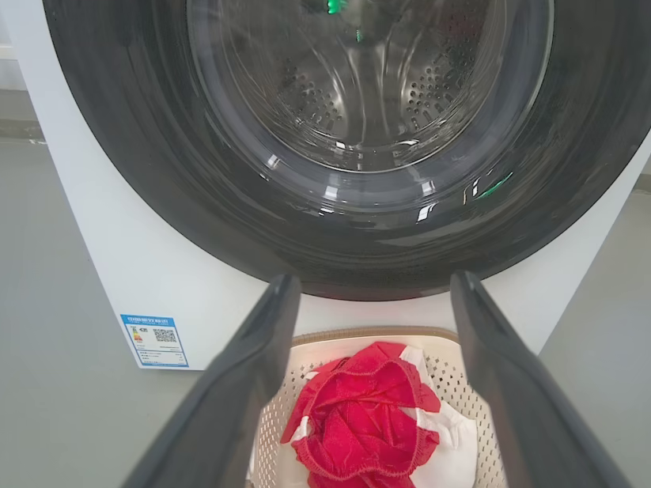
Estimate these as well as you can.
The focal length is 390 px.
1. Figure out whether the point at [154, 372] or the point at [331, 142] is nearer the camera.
point at [331, 142]
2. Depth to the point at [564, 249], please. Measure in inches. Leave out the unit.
16.5
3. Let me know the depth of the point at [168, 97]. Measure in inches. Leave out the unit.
13.5
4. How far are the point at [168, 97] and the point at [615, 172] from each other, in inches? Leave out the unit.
15.7
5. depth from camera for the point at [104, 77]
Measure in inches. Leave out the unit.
12.7
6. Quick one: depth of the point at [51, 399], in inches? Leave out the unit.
23.4
